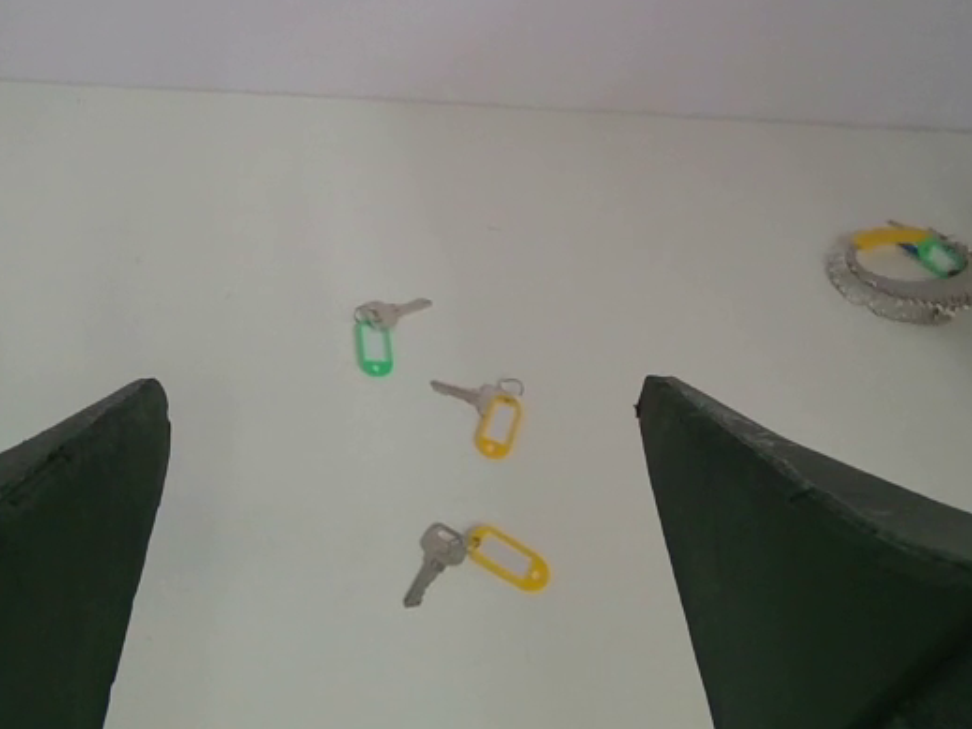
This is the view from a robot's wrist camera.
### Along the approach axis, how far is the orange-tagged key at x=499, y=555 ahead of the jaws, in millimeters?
95 millimeters

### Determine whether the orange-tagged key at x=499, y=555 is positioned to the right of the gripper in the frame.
yes

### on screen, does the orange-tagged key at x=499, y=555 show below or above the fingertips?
below

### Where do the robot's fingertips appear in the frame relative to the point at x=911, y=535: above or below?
above

